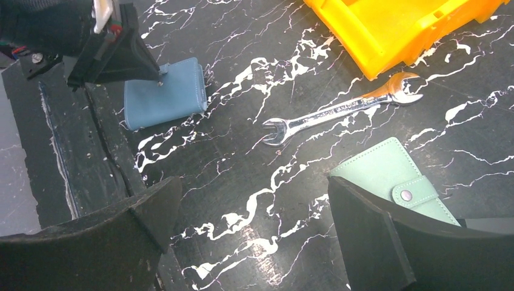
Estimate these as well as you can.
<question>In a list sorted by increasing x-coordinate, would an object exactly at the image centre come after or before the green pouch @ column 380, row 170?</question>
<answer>Before.</answer>
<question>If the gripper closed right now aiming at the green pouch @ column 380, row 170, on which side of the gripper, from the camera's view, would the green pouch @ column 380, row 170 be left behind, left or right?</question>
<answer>Right.</answer>
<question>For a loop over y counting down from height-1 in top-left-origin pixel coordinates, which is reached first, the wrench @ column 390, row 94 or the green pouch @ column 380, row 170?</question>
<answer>The green pouch.</answer>
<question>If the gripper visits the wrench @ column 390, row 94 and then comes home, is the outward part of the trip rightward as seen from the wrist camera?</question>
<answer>Yes.</answer>
